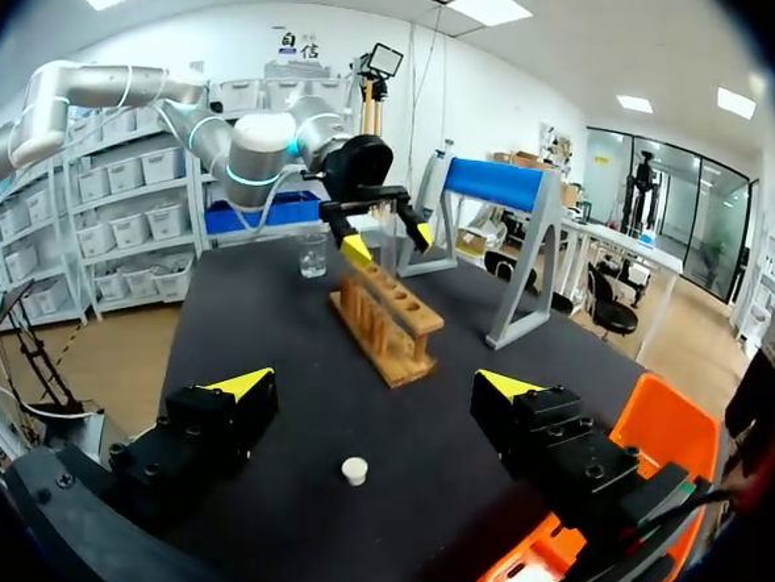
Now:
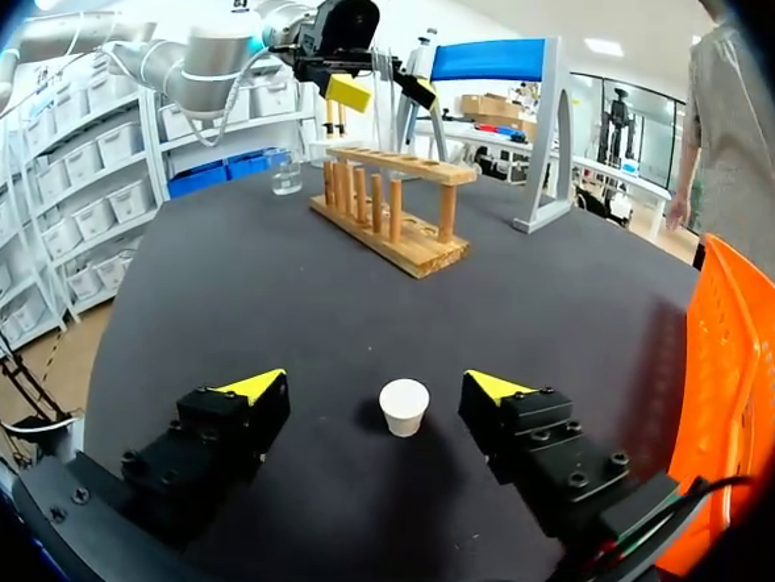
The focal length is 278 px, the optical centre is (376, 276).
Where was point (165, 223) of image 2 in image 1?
[203, 279]
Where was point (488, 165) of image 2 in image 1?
[513, 225]
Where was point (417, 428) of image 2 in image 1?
[363, 485]
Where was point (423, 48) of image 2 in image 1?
[438, 161]
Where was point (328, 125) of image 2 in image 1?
hidden
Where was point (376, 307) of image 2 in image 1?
[358, 406]
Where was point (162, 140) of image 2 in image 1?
[204, 170]
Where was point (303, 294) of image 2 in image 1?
[313, 387]
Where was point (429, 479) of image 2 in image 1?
[359, 509]
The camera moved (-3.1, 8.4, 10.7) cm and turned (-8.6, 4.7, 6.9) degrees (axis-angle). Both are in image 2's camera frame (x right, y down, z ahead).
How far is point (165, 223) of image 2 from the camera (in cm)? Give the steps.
In image 1: (203, 279)
Lens distortion: too large to triangulate
Estimated depth ≈ 41.8 cm
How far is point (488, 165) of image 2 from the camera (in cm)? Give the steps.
In image 1: (513, 225)
Lens distortion: too large to triangulate
Estimated depth ≈ 306.8 cm
